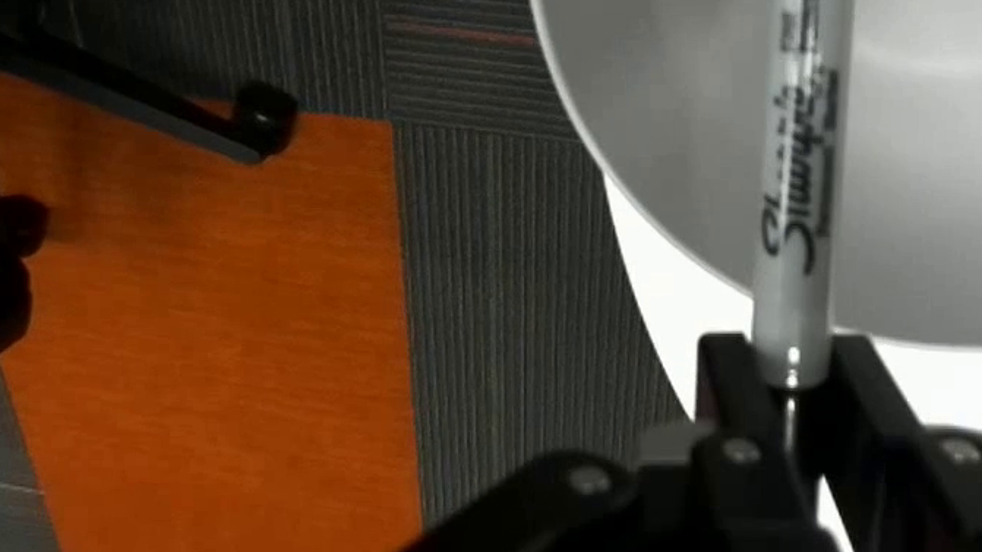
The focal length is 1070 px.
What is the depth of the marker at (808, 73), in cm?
14.3
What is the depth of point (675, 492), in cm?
12.8
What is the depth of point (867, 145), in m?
0.263
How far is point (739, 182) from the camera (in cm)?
24.7
